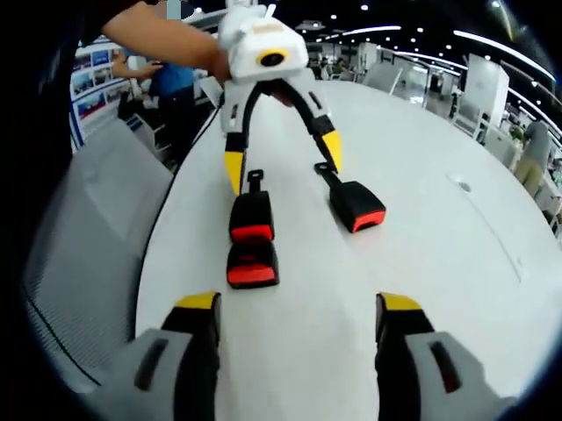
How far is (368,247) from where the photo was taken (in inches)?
7.80

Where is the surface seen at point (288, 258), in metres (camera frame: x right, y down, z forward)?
(0.001, 0.049, 0.198)

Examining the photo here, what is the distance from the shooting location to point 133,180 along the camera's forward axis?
0.781ft

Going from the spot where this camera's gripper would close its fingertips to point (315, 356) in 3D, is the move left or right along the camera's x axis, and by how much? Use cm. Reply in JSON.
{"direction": "right", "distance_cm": 2.0}

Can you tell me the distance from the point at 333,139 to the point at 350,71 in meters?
5.635

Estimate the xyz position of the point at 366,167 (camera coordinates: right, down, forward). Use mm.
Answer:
(142, -83, 307)

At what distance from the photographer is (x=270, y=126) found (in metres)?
0.470

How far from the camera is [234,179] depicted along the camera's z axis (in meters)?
0.197

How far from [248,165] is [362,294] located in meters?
0.284

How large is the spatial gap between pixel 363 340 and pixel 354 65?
5956mm

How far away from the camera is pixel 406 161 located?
0.321 metres

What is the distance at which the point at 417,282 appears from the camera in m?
0.158

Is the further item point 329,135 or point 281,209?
point 281,209

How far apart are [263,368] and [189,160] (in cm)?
42.4

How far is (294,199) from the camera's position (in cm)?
26.1

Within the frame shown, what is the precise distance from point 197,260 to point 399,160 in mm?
400

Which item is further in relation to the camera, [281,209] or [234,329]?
[281,209]

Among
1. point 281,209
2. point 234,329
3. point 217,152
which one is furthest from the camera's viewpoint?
point 217,152

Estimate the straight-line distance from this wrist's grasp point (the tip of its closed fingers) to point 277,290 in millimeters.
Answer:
52

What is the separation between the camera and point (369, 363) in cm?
11.2

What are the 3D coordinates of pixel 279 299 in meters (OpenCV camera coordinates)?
(-0.008, 0.084, 0.167)

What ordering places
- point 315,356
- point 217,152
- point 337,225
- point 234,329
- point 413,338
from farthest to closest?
point 217,152, point 337,225, point 234,329, point 315,356, point 413,338

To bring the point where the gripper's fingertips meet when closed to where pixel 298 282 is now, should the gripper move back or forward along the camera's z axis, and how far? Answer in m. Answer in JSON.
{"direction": "forward", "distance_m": 0.052}

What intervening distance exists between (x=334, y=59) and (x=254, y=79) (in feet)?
18.666

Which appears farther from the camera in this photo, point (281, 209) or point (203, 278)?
point (281, 209)

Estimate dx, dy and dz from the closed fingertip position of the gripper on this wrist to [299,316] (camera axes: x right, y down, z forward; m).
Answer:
(0.006, 0.034, 0.028)

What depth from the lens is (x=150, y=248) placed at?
214 millimetres
